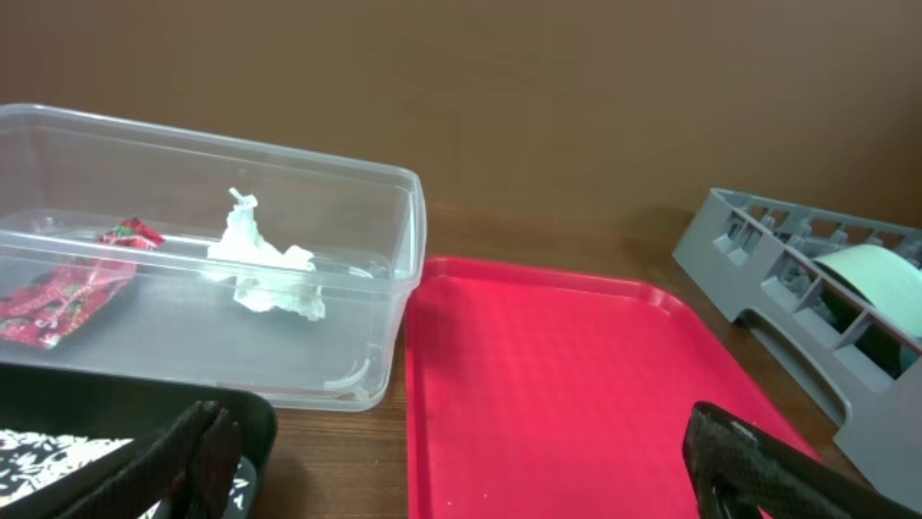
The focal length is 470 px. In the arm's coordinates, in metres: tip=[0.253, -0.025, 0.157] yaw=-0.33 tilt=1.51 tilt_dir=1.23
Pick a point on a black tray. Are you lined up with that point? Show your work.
Black tray: pixel (55, 401)
Where the gripper would land if lowered straight down: below the picture
Error right in the picture ~ -0.183 m
Error up in the picture ~ 0.105 m
Picture right, in the arm's axes = (cos(yaw), sin(yaw)) = (cos(-0.33), sin(-0.33)) = (0.946, -0.324)
Picture up, in the arm's axes = (-sin(yaw), cos(yaw)) = (0.324, 0.946)
Move = error right * picture right + error up * picture up = -0.183 * (0.946, -0.324) + 0.105 * (0.324, 0.946) = (-0.139, 0.159) m
Target = tip + move = (0.253, -0.025) + (-0.139, 0.159) = (0.114, 0.134) m
Length of the move = sqrt((-0.139)**2 + 0.159**2) = 0.211 m
Lined up (within 0.02 m)? 0.211 >= 0.02, so no
